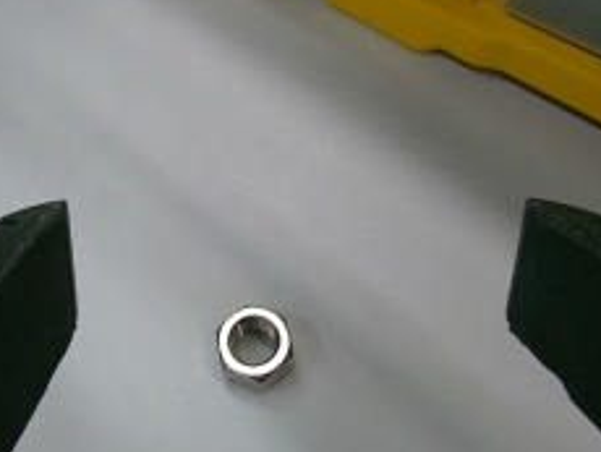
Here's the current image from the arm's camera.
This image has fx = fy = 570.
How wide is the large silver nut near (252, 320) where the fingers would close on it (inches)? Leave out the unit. 0.8
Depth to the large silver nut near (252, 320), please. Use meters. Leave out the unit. 0.168
